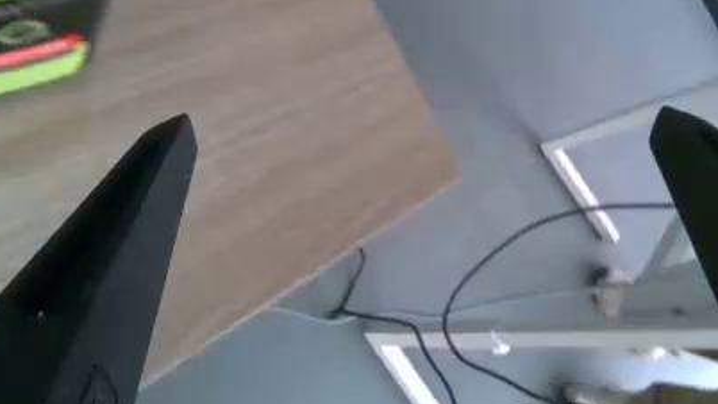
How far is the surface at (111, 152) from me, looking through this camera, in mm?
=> 263mm
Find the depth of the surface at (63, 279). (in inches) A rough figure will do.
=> 3in
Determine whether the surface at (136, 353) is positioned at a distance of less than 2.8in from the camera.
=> no
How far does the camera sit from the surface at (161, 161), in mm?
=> 103mm
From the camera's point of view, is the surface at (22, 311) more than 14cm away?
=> no
